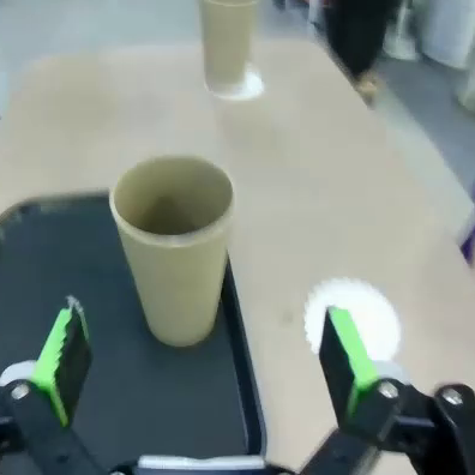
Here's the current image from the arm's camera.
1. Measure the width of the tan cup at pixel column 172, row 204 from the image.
2.8 in
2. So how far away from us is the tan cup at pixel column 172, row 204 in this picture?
13.4 in
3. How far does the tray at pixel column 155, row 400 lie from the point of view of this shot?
13.5 in
